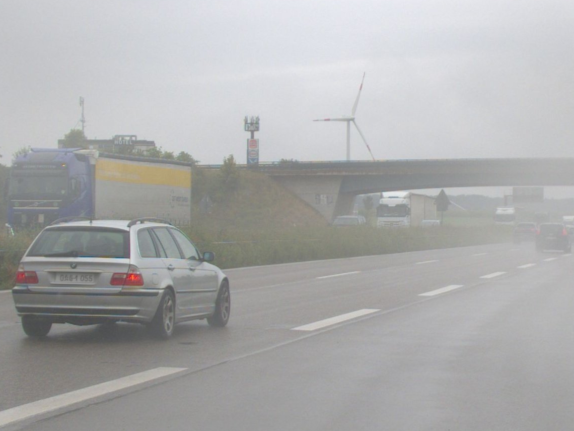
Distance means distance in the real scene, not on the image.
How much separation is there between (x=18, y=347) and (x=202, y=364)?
7.91 feet

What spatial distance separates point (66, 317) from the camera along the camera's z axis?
60.3ft

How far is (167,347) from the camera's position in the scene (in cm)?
1921

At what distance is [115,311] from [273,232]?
4079 cm

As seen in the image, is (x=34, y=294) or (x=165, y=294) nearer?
(x=34, y=294)

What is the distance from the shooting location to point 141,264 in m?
19.0

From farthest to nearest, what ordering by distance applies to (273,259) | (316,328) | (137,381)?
(273,259) → (316,328) → (137,381)

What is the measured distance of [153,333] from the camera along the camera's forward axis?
1856 cm

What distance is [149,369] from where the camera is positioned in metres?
18.4

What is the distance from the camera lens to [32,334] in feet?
60.3

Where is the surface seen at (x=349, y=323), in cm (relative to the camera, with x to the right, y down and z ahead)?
(87, 150, 2418)

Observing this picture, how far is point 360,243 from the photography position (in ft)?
232

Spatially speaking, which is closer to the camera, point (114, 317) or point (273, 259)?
point (114, 317)

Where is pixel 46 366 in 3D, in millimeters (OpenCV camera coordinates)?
(-2332, 1454, 16821)

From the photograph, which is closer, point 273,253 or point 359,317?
point 359,317

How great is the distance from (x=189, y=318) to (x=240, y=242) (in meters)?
31.4

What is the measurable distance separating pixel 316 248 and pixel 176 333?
1619 inches

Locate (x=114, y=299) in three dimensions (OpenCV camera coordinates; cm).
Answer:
(-183, 88, 1843)

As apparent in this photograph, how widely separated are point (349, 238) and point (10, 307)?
5064cm

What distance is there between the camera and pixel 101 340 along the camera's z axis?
18514 millimetres

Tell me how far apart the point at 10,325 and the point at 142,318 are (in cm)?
145

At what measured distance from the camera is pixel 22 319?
60.2 ft

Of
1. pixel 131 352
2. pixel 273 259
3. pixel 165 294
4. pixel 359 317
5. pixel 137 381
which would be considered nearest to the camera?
pixel 137 381
